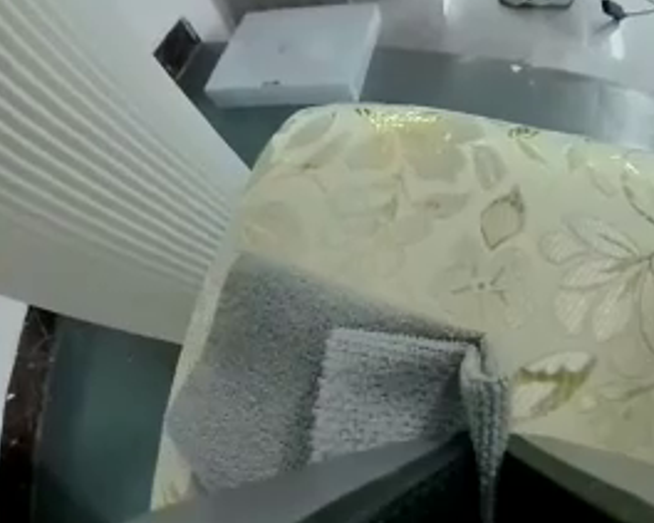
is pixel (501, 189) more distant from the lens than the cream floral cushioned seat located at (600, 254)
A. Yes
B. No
A. Yes
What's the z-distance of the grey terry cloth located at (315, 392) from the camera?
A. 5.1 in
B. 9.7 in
A. 5.1 in
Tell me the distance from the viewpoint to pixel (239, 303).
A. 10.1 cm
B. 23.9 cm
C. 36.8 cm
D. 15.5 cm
D. 15.5 cm
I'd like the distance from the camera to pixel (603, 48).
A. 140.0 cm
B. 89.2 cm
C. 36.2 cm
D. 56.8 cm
B. 89.2 cm
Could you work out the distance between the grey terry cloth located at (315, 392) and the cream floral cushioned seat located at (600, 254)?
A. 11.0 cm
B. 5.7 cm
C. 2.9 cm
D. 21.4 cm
A. 11.0 cm
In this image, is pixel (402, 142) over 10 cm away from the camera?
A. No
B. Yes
B. Yes
